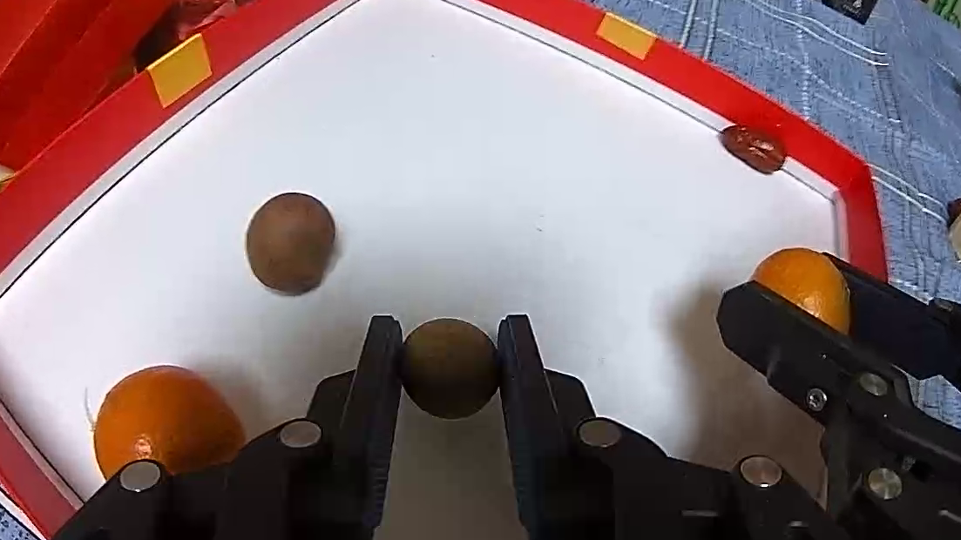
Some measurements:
Operator: is the dull brown round fruit near 292,227 thinner than 0.9cm across
Robot: No.
Operator: Give the depth of the dull brown round fruit near 292,227 relative to the camera. No need to be exact. Reply in plain English.
Robot: From the look of it, the dull brown round fruit near 292,227 is 13cm from the camera.
